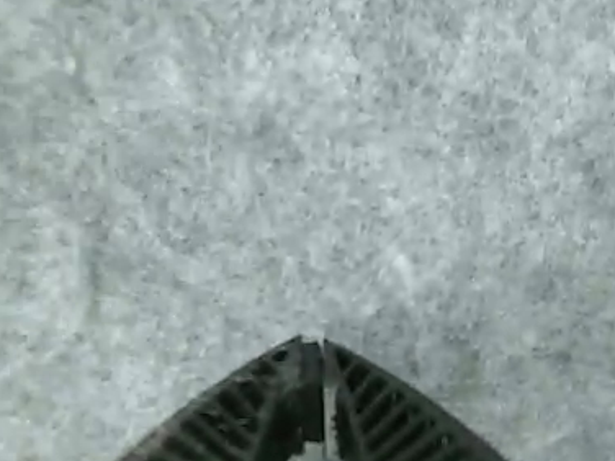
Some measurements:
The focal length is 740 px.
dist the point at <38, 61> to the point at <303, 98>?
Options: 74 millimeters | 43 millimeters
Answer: 43 millimeters
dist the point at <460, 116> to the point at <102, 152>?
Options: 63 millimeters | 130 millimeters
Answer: 63 millimeters
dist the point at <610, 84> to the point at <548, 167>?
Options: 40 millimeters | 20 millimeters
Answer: 20 millimeters
